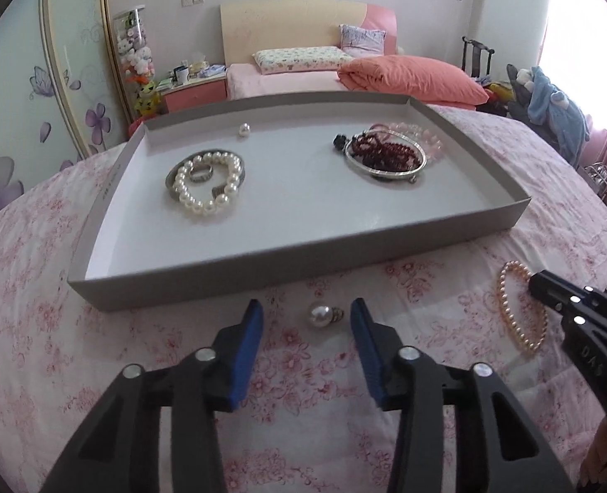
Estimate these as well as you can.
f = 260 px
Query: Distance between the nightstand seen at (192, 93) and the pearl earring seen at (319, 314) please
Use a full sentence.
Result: The segment joining the nightstand seen at (192, 93) and the pearl earring seen at (319, 314) has a length of 185.9cm.
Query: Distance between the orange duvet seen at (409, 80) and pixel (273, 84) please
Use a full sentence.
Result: The segment joining the orange duvet seen at (409, 80) and pixel (273, 84) has a length of 73.7cm.
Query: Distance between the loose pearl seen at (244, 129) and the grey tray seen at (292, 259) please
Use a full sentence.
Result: The segment joining the loose pearl seen at (244, 129) and the grey tray seen at (292, 259) has a length of 18.5cm.
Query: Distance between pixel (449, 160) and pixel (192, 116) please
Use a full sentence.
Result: The segment joining pixel (449, 160) and pixel (192, 116) has a length of 27.9cm.
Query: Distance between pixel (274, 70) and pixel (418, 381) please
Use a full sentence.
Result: The segment joining pixel (274, 70) and pixel (418, 381) has a length of 174.3cm.
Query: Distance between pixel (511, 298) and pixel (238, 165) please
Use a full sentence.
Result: The segment joining pixel (511, 298) and pixel (238, 165) has a length of 22.4cm.
